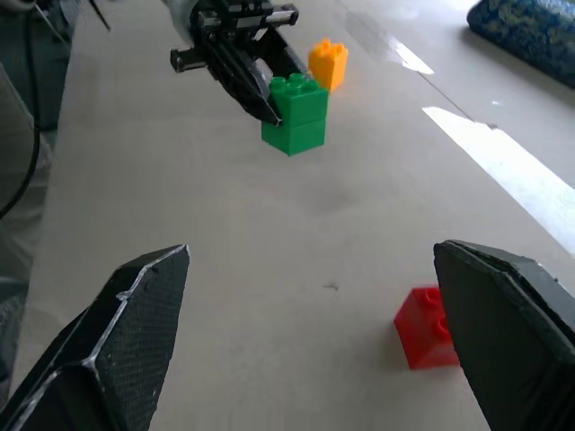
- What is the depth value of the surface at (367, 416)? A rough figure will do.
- Around 0.17 m.
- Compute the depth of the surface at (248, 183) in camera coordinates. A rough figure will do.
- Around 0.27 m.
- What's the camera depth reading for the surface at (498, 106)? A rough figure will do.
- Around 0.36 m.
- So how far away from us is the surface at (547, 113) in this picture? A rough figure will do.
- Around 0.36 m.
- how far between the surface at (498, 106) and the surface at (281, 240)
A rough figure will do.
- Around 0.29 m.
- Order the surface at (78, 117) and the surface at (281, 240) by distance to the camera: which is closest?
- The surface at (281, 240).
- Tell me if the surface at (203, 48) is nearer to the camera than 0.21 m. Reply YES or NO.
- NO.
